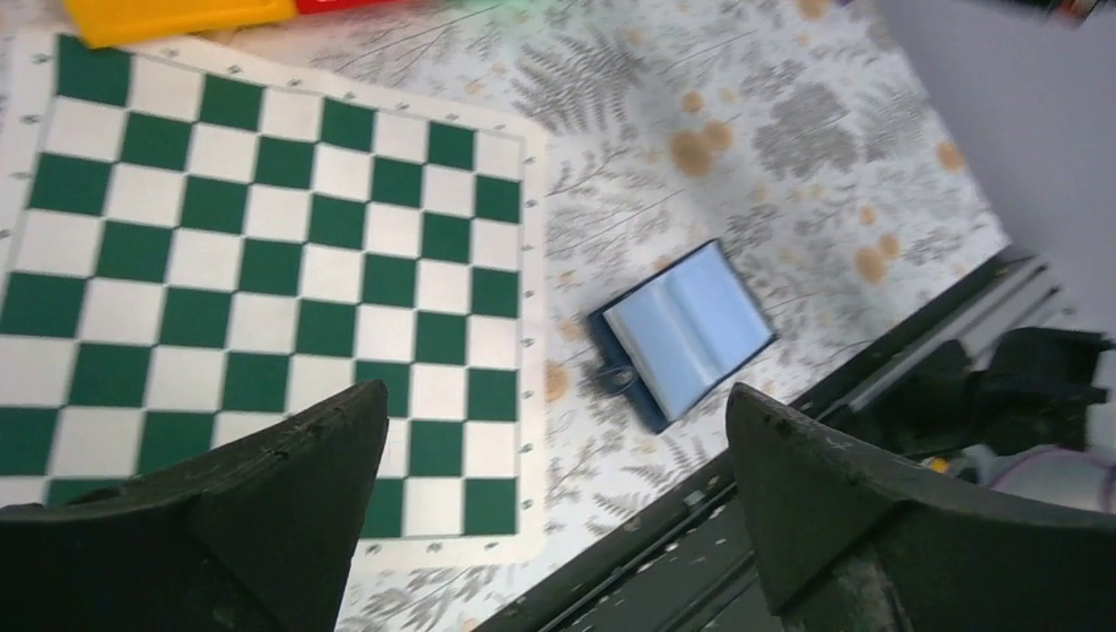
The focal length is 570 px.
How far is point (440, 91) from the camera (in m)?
0.434
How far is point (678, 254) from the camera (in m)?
0.479
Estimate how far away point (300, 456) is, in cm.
9.9
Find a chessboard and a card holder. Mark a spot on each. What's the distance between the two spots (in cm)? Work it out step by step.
Chessboard: at (273, 217), depth ≈ 36.6 cm
Card holder: at (683, 328), depth ≈ 44.9 cm
Difference in the image plane ≈ 29.4 cm
Depth difference = 44.9 − 36.6 = 8.3 cm
Total distance = √(difference in the image plane² + depth difference²) = √(29.4² + 8.3²) = 30.5 cm
